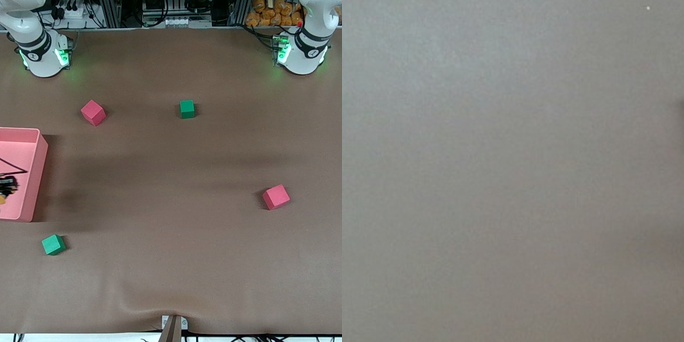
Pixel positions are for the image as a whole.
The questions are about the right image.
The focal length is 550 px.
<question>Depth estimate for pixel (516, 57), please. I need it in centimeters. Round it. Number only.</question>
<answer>60</answer>
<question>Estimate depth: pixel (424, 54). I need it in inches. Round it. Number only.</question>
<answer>24</answer>
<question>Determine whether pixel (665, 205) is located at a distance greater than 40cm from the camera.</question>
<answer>yep</answer>
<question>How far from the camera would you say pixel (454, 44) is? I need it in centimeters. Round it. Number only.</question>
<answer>61</answer>
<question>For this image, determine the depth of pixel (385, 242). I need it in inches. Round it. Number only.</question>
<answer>26</answer>
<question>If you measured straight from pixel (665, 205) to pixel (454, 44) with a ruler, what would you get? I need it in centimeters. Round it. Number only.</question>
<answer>29</answer>
